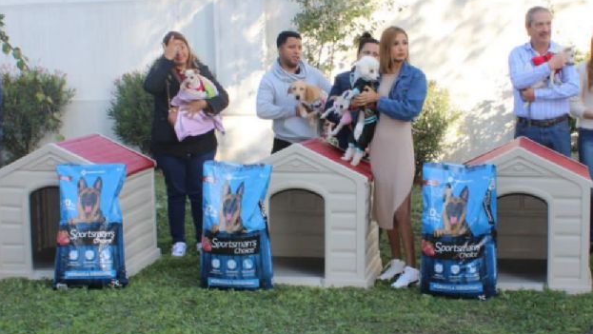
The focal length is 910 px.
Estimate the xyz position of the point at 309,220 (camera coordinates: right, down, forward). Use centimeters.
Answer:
(10, 38, 654)

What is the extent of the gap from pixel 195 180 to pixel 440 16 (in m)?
5.02

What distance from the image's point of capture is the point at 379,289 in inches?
223

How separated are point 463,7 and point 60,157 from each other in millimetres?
6071

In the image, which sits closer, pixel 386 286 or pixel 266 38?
pixel 386 286

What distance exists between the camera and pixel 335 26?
10.2m

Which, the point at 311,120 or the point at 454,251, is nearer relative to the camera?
the point at 454,251

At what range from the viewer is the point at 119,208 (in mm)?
5783

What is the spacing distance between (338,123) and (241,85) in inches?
206

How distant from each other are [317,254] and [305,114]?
1.05m

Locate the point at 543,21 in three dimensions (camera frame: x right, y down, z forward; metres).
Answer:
(1.62, -0.96, 5.93)

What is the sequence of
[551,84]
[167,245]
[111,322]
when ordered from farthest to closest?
[167,245]
[551,84]
[111,322]

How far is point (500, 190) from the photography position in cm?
550

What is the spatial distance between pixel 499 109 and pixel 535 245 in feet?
14.7

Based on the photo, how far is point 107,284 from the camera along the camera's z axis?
5.76 m

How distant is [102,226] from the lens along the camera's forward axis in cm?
571

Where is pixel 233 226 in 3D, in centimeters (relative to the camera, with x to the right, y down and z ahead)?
(-38, 37, 562)

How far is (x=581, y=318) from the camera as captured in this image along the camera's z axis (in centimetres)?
499

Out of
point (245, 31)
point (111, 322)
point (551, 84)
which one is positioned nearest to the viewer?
point (111, 322)

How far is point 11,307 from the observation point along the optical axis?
214 inches

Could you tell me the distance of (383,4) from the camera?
10.6 m

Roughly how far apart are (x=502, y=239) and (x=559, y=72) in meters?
1.25

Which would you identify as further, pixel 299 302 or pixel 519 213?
pixel 519 213
